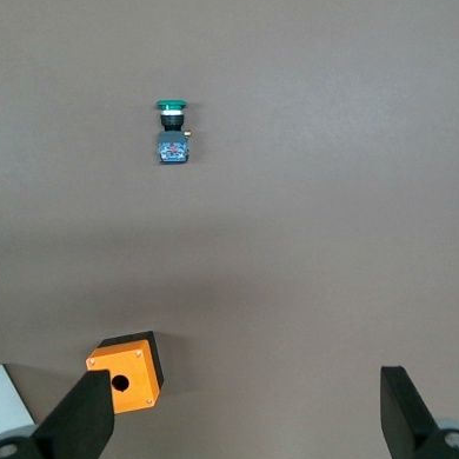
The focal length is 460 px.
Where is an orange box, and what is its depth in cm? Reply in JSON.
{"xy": [128, 356], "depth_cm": 57.1}
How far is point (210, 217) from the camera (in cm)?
61.8
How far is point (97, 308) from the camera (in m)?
0.625
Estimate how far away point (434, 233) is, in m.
0.635
